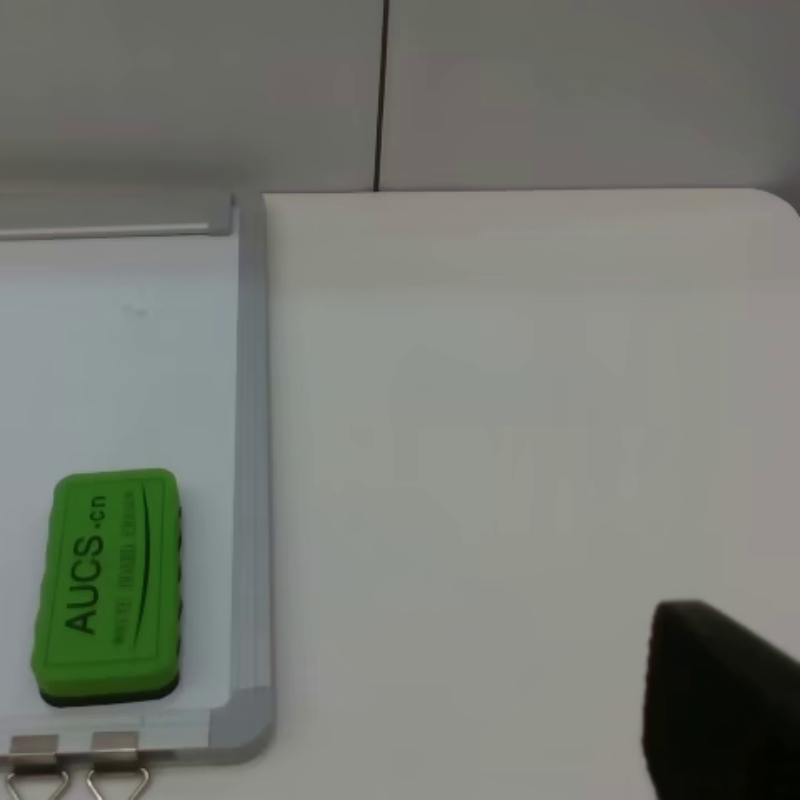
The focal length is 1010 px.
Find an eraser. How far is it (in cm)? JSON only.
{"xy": [109, 584], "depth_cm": 42.4}
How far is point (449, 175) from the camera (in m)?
0.683
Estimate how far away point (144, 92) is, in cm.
64.3
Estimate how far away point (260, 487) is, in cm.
48.9
